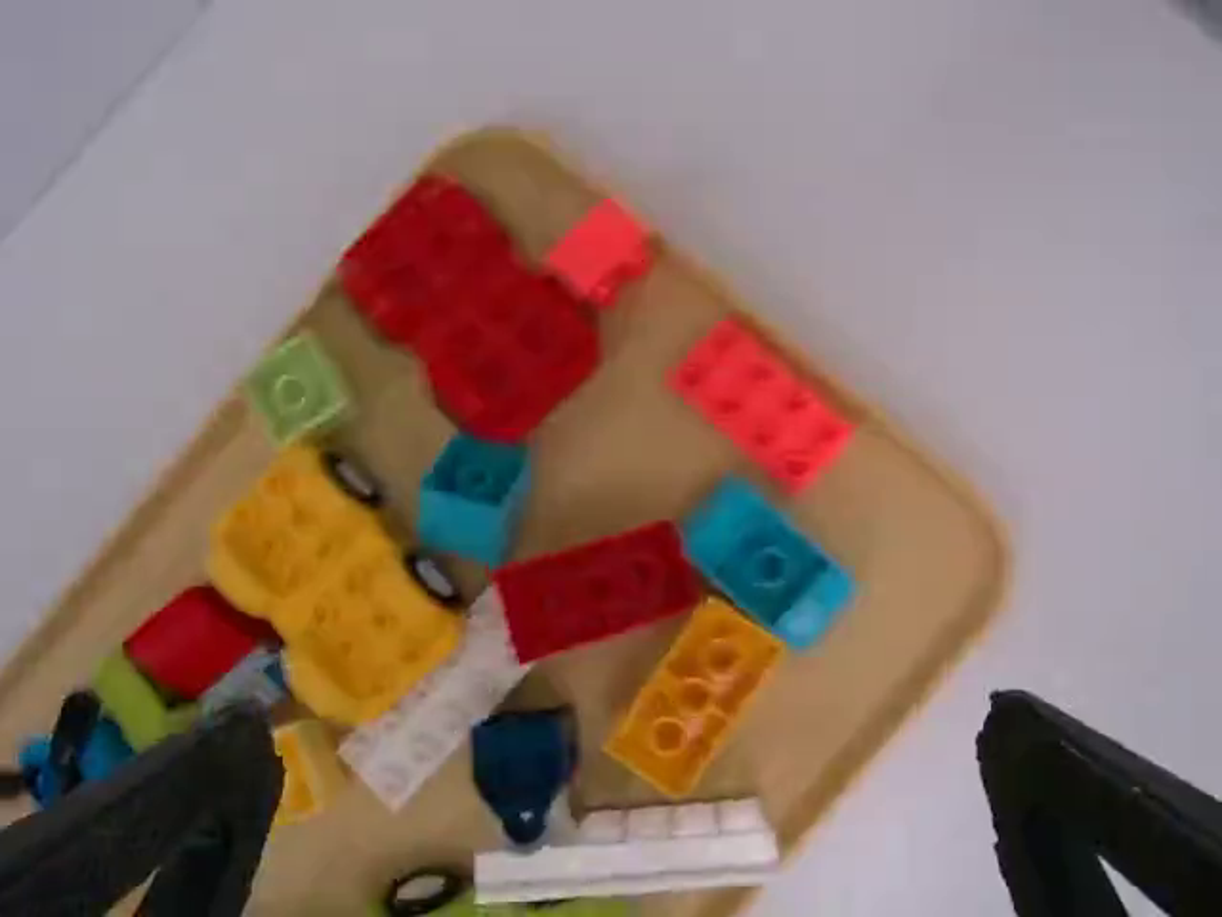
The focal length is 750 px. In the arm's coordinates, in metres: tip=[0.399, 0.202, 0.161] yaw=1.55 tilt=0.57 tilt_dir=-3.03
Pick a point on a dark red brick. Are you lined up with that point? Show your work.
Dark red brick: at (596, 595)
Going straight down, the gripper lands at: (669, 620)
Offset right in the picture ≈ -0.025 m
Offset up in the picture ≈ 0.009 m
Picture right, in the arm's axes = (cos(yaw), sin(yaw)) = (cos(1.55), sin(1.55)) = (0.021, 1.000)
Picture up, in the arm's axes = (-sin(yaw), cos(yaw)) = (-1.000, 0.021)
Move = offset right × picture right + offset up × picture up = -0.025 × (0.021, 1.000) + 0.009 × (-1.000, 0.021) = (-0.010, -0.025) m
Goal = tip + move = (0.399, 0.202) + (-0.010, -0.025) = (0.389, 0.177) m
Length of the move = √((-0.010)² + (-0.025)²) = 0.027 m
Lined up (within 0.02 m)? 0.027 ≥ 0.02, so no
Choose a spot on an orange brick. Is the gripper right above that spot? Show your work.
Orange brick: at (697, 694)
Going straight down, the gripper lands at: (669, 620)
Offset right in the picture ≈ 0.009 m
Offset up in the picture ≈ -0.025 m
Picture right, in the arm's axes = (cos(yaw), sin(yaw)) = (cos(1.55), sin(1.55)) = (0.021, 1.000)
Picture up, in the arm's axes = (-sin(yaw), cos(yaw)) = (-1.000, 0.021)
Move = offset right × picture right + offset up × picture up = 0.009 × (0.021, 1.000) + (-0.025) × (-1.000, 0.021) = (0.025, 0.008) m
Goal = tip + move = (0.399, 0.202) + (0.025, 0.008) = (0.424, 0.210) m
Length of the move = √(0.025² + 0.008²) = 0.026 m
Lined up (within 0.02 m)? 0.026 ≥ 0.02, so no
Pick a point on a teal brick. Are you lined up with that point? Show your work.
Teal brick: at (768, 558)
Going straight down, the gripper lands at: (669, 620)
Offset right in the picture ≈ 0.034 m
Offset up in the picture ≈ 0.021 m
Picture right, in the arm's axes = (cos(yaw), sin(yaw)) = (cos(1.55), sin(1.55)) = (0.021, 1.000)
Picture up, in the arm's axes = (-sin(yaw), cos(yaw)) = (-1.000, 0.021)
Move = offset right × picture right + offset up × picture up = 0.034 × (0.021, 1.000) + 0.021 × (-1.000, 0.021) = (-0.020, 0.034) m
Goal = tip + move = (0.399, 0.202) + (-0.020, 0.034) = (0.379, 0.236) m
Length of the move = √((-0.020)² + 0.034²) = 0.039 m
Lined up (within 0.02 m)? 0.039 ≥ 0.02, so no
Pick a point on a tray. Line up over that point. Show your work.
Tray: at (917, 518)
Going straight down, the gripper lands at: (669, 620)
Offset right in the picture ≈ 0.091 m
Offset up in the picture ≈ 0.035 m
Picture right, in the arm's axes = (cos(yaw), sin(yaw)) = (cos(1.55), sin(1.55)) = (0.021, 1.000)
Picture up, in the arm's axes = (-sin(yaw), cos(yaw)) = (-1.000, 0.021)
Move = offset right × picture right + offset up × picture up = 0.091 × (0.021, 1.000) + 0.035 × (-1.000, 0.021) = (-0.033, 0.092) m
Goal = tip + move = (0.399, 0.202) + (-0.033, 0.092) = (0.366, 0.294) m
Length of the move = √((-0.033)² + 0.092²) = 0.098 m
Lined up already (within 0.02 m)? 0.098 ≥ 0.02, so no
